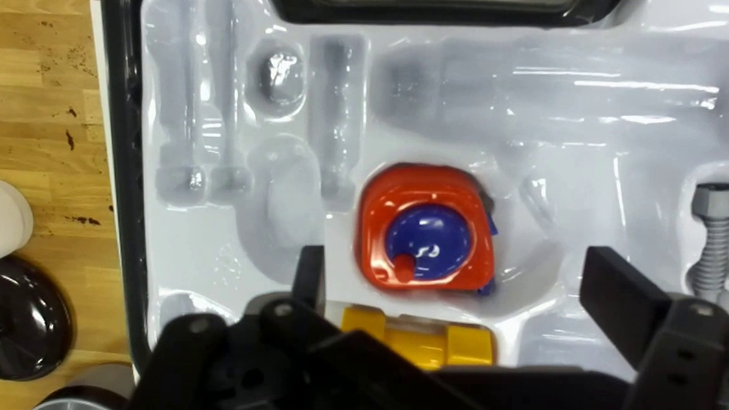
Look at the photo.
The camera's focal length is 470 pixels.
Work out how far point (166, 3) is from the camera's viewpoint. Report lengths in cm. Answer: That's 20.3 centimetres.
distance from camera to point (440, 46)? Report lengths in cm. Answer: The camera is 18.9 centimetres from point (440, 46).
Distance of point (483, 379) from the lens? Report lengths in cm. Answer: Roughly 9.4 centimetres.
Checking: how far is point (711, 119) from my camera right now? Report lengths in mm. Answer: About 195 millimetres.
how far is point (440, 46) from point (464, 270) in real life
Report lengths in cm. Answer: Just about 9.3 centimetres.
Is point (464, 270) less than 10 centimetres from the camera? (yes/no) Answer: no
